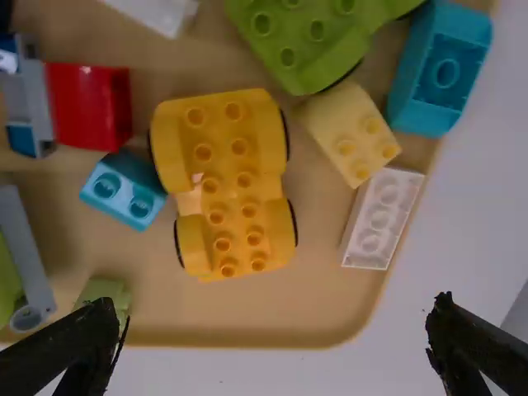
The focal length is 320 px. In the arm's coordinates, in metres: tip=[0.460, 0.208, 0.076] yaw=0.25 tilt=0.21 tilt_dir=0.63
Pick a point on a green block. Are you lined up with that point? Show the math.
Green block: at (310, 41)
Spot straight below the gripper: (244, 218)
Gap right in the image ~ 0.030 m
Gap up in the image ~ 0.079 m
Image right, in the arm's axes = (cos(yaw), sin(yaw)) = (cos(0.25), sin(0.25)) = (0.969, 0.247)
Image up, in the arm's axes = (-sin(yaw), cos(yaw)) = (-0.247, 0.969)
Move = gap right * image right + gap up * image up = 0.030 * (0.969, 0.247) + 0.079 * (-0.247, 0.969) = (0.010, 0.084) m
Goal = tip + move = (0.460, 0.208) + (0.010, 0.084) = (0.470, 0.292) m
Length of the move = sqrt(0.010**2 + 0.084**2) = 0.085 m
Lined up (within 0.02 m)? 0.085 >= 0.02, so no
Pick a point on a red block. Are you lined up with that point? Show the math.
Red block: at (91, 106)
Spot straight below the gripper: (244, 218)
Gap right in the image ~ -0.061 m
Gap up in the image ~ 0.055 m
Image right, in the arm's axes = (cos(yaw), sin(yaw)) = (cos(0.25), sin(0.25)) = (0.969, 0.247)
Image up, in the arm's axes = (-sin(yaw), cos(yaw)) = (-0.247, 0.969)
Move = gap right * image right + gap up * image up = -0.061 * (0.969, 0.247) + 0.055 * (-0.247, 0.969) = (-0.073, 0.038) m
Goal = tip + move = (0.460, 0.208) + (-0.073, 0.038) = (0.387, 0.246) m
Length of the move = sqrt((-0.073)**2 + 0.038**2) = 0.082 m
Lined up (within 0.02 m)? 0.082 >= 0.02, so no
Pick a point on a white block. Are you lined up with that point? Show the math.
White block: at (384, 204)
Spot straight below the gripper: (244, 218)
Gap right in the image ~ 0.082 m
Gap up in the image ~ -0.003 m
Image right, in the arm's axes = (cos(yaw), sin(yaw)) = (cos(0.25), sin(0.25)) = (0.969, 0.247)
Image up, in the arm's axes = (-sin(yaw), cos(yaw)) = (-0.247, 0.969)
Move = gap right * image right + gap up * image up = 0.082 * (0.969, 0.247) + (-0.003) * (-0.247, 0.969) = (0.080, 0.017) m
Goal = tip + move = (0.460, 0.208) + (0.080, 0.017) = (0.540, 0.225) m
Length of the move = sqrt(0.080**2 + 0.017**2) = 0.082 m
Lined up (within 0.02 m)? 0.082 >= 0.02, so no
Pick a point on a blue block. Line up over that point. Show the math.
Blue block: at (448, 44)
Spot straight below the gripper: (244, 218)
Gap right in the image ~ 0.096 m
Gap up in the image ~ 0.079 m
Image right, in the arm's axes = (cos(yaw), sin(yaw)) = (cos(0.25), sin(0.25)) = (0.969, 0.247)
Image up, in the arm's axes = (-sin(yaw), cos(yaw)) = (-0.247, 0.969)
Move = gap right * image right + gap up * image up = 0.096 * (0.969, 0.247) + 0.079 * (-0.247, 0.969) = (0.074, 0.100) m
Goal = tip + move = (0.460, 0.208) + (0.074, 0.100) = (0.534, 0.308) m
Length of the move = sqrt(0.074**2 + 0.100**2) = 0.124 m
Lined up before moving (within 0.02 m)? 0.124 >= 0.02, so no
